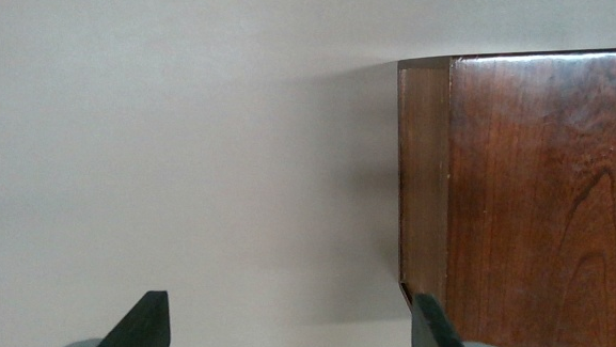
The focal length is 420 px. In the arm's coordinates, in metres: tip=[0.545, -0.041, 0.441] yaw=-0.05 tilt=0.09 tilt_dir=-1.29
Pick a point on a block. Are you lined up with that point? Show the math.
Block: at (527, 148)
Where the gripper would land: (300, 149)
Gap right in the picture: about 0.222 m
Gap up in the picture: about 0.025 m
Picture right, in the arm's axes = (cos(yaw), sin(yaw)) = (cos(-0.05), sin(-0.05)) = (0.999, -0.050)
Picture up, in the arm's axes = (-sin(yaw), cos(yaw)) = (0.050, 0.999)
Move = gap right * picture right + gap up * picture up = 0.222 * (0.999, -0.050) + 0.025 * (0.050, 0.999) = (0.223, 0.014) m
Goal = tip + move = (0.545, -0.041) + (0.223, 0.014) = (0.768, -0.027) m
Length of the move = sqrt(0.223^2 + 0.014^2) = 0.223 m
Lined up (within 0.02 m)? 0.223 >= 0.02, so no
